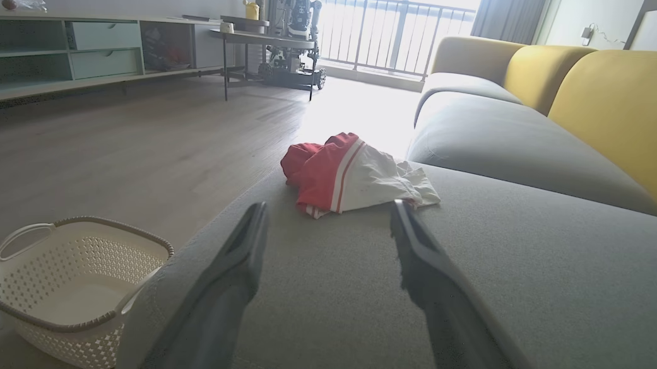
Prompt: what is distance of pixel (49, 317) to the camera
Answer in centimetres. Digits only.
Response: 61.2

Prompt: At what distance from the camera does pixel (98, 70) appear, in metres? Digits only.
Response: 1.742

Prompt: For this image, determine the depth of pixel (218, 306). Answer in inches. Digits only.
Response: 2.8

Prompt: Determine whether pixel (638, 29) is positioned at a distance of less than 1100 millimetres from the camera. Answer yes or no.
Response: no

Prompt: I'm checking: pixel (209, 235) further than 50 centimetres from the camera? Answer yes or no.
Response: no

